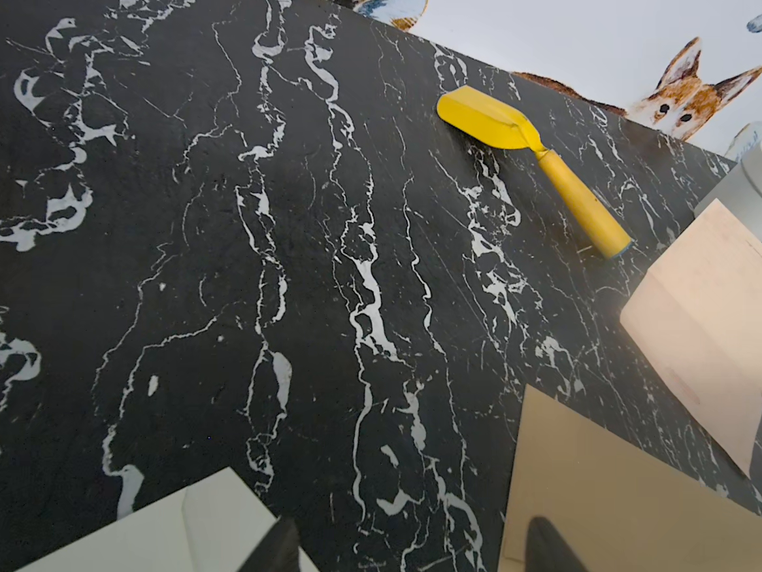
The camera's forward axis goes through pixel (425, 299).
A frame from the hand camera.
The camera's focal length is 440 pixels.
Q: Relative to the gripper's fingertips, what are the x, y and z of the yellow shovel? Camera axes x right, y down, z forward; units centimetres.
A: (4.6, -19.7, 27.5)
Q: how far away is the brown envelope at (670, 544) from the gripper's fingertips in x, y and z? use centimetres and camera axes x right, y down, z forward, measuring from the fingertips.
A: (15.2, 8.9, 16.5)
